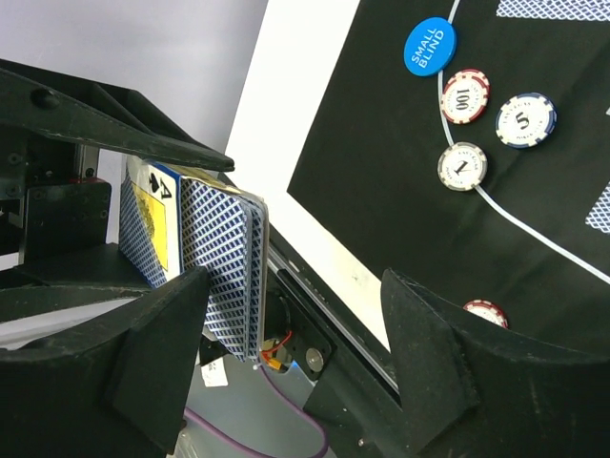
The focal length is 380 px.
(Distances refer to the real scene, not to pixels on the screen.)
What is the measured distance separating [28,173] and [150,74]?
406 millimetres

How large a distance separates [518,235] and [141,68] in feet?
1.664

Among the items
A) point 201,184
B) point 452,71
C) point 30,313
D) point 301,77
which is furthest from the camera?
point 301,77

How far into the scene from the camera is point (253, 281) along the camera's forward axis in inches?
5.33

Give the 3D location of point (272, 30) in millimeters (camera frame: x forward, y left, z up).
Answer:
(508, 42, 269)

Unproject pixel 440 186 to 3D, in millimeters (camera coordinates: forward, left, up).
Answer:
(346, -127, 38)

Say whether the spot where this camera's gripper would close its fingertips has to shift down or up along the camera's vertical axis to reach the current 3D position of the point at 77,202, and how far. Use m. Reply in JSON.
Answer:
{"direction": "up", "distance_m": 0.032}

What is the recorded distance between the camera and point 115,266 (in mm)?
198

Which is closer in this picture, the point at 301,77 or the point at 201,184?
the point at 201,184

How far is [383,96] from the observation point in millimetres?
385

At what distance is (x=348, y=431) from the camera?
451 mm

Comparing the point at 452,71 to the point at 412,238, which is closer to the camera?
the point at 452,71

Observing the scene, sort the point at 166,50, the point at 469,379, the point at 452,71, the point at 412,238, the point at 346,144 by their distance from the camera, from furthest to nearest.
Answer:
1. the point at 166,50
2. the point at 346,144
3. the point at 412,238
4. the point at 452,71
5. the point at 469,379

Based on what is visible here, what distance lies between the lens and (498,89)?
0.992 ft

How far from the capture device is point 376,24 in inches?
15.10

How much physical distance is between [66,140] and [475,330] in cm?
16.7

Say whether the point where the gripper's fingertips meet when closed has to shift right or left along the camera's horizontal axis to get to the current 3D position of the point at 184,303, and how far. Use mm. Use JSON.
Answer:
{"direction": "left", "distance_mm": 33}

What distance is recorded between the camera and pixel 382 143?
15.35 inches

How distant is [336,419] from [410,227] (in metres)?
0.263

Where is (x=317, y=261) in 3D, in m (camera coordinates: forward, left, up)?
(0.475, -0.019, -0.043)

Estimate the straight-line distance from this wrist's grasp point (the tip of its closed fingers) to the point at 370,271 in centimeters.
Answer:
27.7

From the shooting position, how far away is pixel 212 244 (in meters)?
0.141

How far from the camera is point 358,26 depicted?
1.316 feet

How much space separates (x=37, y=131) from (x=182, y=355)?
0.112 m

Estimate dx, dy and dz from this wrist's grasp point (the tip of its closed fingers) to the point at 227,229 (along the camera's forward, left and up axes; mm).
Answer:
(-17, 24, 18)

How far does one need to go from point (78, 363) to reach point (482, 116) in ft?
1.101

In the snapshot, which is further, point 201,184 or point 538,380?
point 201,184
